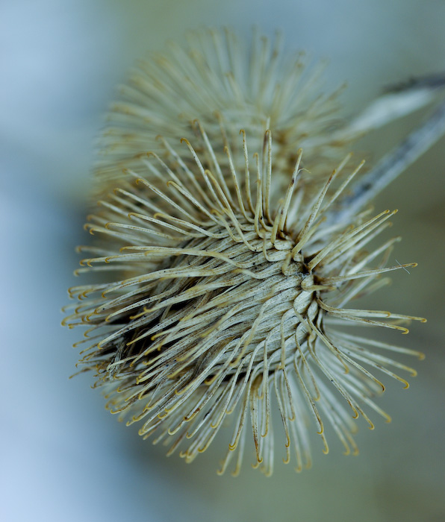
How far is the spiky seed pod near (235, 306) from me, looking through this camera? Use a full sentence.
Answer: The distance from the camera to the spiky seed pod near (235, 306) is 4.7 centimeters.
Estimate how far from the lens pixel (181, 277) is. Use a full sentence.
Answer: The estimated depth of pixel (181, 277) from the camera is 4.8 centimeters.
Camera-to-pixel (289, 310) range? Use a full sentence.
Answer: The range from the camera to pixel (289, 310) is 4.9 centimeters.
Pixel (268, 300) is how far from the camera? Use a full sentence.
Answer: The image puts pixel (268, 300) at a depth of 4.8 centimeters.
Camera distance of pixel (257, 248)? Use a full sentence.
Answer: Pixel (257, 248) appears at a camera distance of 4.8 centimeters.
